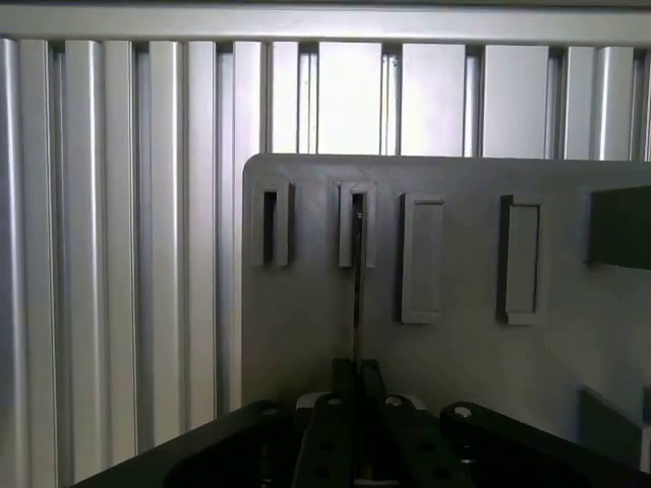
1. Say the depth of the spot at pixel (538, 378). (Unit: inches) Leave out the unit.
7.4
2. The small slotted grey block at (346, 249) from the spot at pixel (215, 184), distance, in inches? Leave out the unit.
2.9
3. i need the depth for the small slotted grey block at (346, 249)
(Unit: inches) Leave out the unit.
6.5
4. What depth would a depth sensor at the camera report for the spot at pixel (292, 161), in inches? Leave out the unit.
7.3
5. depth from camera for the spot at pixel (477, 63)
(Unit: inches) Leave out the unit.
7.6
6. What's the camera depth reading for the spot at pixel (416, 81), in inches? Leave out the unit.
7.5
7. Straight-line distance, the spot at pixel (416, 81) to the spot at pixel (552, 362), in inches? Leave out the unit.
5.8
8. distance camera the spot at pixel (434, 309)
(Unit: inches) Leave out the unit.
7.1
